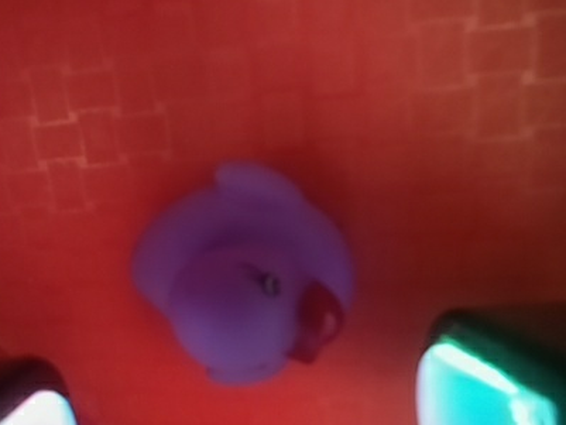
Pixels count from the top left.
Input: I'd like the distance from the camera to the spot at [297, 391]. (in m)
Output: Close to 0.087 meters.
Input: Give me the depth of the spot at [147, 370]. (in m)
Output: That's 0.089 meters.
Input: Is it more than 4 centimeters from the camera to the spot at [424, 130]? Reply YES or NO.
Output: YES
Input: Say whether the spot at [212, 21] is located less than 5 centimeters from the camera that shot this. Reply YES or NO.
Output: NO
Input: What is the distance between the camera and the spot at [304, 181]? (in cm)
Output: Approximately 7.8 centimeters.
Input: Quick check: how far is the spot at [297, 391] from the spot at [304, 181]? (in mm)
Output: Approximately 40 millimeters.
